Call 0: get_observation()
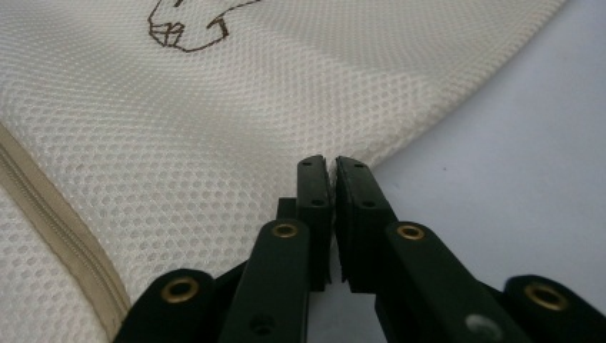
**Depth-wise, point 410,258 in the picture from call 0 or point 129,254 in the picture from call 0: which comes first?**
point 410,258 in the picture from call 0

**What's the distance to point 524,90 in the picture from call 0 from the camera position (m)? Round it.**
0.15

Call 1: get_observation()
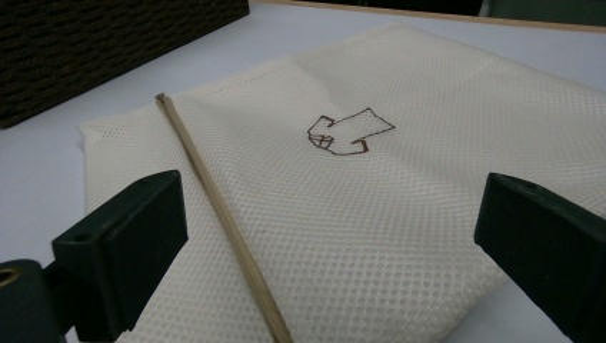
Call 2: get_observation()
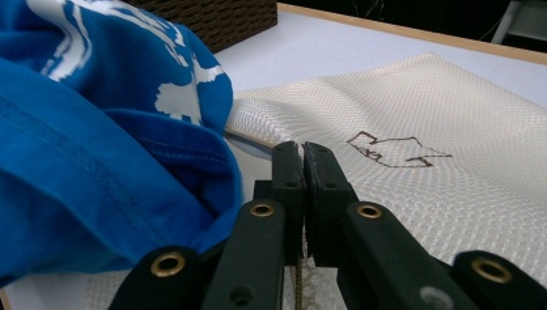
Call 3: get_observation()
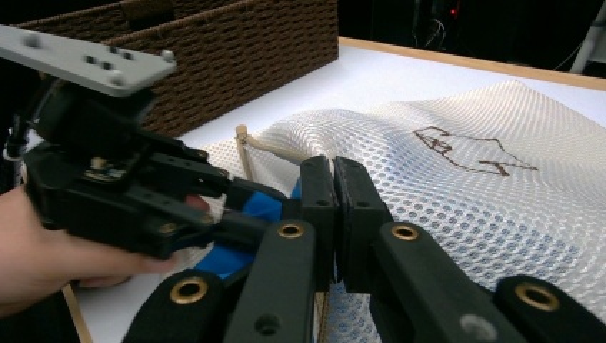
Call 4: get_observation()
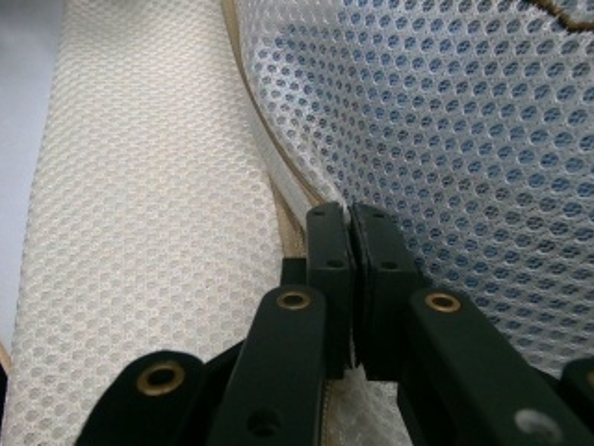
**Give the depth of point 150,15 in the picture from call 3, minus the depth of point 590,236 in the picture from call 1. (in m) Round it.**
0.46

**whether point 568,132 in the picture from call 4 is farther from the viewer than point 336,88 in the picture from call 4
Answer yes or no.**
No

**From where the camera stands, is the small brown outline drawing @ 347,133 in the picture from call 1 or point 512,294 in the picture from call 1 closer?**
point 512,294 in the picture from call 1

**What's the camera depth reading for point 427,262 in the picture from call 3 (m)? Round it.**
0.06

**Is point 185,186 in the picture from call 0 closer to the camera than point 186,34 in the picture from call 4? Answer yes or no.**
Yes

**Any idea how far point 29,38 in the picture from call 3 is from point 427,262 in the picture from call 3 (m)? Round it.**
0.17

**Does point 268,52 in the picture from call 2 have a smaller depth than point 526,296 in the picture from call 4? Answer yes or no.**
No

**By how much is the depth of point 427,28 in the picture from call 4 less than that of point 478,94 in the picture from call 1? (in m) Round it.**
0.16

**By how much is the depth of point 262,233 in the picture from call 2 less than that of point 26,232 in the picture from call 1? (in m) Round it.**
0.15

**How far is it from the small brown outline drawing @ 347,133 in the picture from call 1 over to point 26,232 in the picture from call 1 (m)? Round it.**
0.24

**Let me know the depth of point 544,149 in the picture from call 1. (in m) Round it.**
0.21

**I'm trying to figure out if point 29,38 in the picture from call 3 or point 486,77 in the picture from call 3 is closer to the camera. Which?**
point 29,38 in the picture from call 3

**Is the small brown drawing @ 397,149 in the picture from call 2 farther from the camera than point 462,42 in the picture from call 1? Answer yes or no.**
No

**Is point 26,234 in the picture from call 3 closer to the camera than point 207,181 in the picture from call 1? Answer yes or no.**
Yes

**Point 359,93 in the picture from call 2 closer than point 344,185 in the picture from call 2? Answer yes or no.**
No

